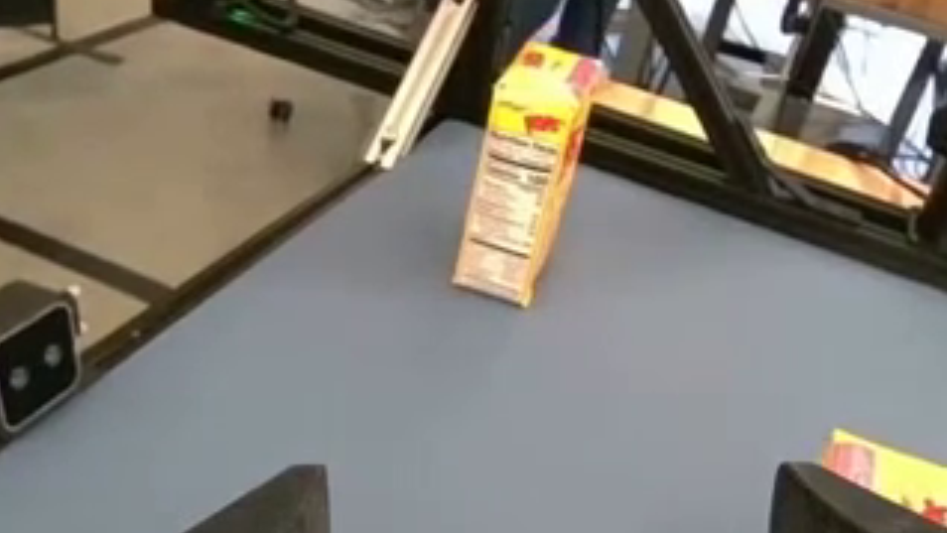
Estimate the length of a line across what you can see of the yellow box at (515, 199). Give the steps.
Real span ≈ 13.3 cm
Endpoints: (490, 294), (556, 52)
Span in pixels = √((556 - 490)² + (294 - 52)²) = 251 px
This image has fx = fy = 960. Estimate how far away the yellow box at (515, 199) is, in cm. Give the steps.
Depth = focal length × real span / span in pixels = 960 × 13.3 / 251 = 50.9 cm
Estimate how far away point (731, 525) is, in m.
0.43
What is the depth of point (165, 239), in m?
2.09
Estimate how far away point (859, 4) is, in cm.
151.2
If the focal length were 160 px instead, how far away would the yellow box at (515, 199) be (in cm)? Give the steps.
Depth = focal length × real span / span in pixels = 160 × 13.3 / 251 = 8.5 cm
